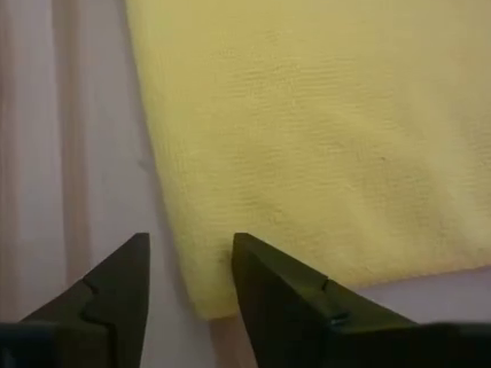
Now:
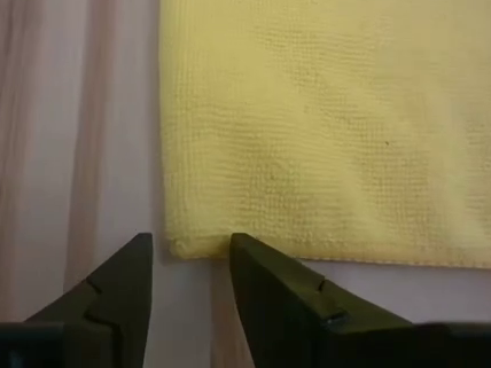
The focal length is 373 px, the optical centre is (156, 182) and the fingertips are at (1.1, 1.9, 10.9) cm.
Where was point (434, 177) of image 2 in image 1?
[437, 182]
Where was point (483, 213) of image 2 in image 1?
out of view
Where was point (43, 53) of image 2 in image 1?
[21, 121]
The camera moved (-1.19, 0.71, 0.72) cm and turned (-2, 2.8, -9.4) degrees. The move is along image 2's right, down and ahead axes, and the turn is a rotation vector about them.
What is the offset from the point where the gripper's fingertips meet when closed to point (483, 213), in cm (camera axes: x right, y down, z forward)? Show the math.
Same point in image 1: out of view, so can't triangulate
Estimated depth ≈ 12.2 cm
Right of the camera = (x - centre x) * depth / focal length = (483 - 156) * 12.2 / 373 = 10.7 cm
Down from the camera = (y - centre y) * depth / focal length = (213 - 182) * 12.2 / 373 = 1.0 cm
Offset = (right, down, depth) - fingertips = (10.7, 1.0, 12.2) - (1.1, 1.9, 10.9) = (9.6, -0.9, 1.3) cm
Would closing now pinch that exact spot? no
